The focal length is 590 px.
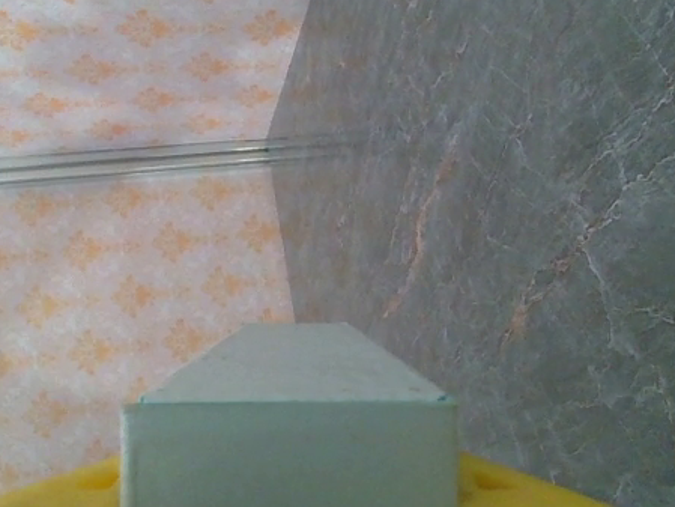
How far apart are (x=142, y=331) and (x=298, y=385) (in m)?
0.766

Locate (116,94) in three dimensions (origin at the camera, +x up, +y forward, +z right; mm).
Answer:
(188, 677, -261)

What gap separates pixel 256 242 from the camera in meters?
0.861

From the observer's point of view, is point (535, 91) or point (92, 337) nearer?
point (535, 91)

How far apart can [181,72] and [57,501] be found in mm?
649

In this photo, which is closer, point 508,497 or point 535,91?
point 508,497

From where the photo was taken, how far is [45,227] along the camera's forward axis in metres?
0.790

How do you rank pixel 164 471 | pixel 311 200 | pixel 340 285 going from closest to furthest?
pixel 164 471 < pixel 340 285 < pixel 311 200

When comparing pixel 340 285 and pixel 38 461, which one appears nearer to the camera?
pixel 340 285

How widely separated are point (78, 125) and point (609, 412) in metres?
0.701

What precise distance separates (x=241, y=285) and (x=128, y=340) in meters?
0.173

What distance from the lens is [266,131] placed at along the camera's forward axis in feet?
2.770

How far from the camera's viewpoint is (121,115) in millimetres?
727

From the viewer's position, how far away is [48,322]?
2.504 feet

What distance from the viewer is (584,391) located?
24.9cm

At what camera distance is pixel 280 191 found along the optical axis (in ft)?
2.658

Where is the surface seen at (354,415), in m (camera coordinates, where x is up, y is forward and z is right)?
(-0.019, 0.069, 0.002)

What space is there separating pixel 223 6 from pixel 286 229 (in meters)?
0.322

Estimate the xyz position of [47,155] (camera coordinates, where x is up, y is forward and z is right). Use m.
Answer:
(0.136, 0.791, -0.404)

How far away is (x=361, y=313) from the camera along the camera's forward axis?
1.720 feet

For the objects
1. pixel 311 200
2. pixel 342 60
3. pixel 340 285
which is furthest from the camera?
pixel 311 200

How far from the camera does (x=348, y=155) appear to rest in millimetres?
512

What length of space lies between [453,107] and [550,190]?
93 mm
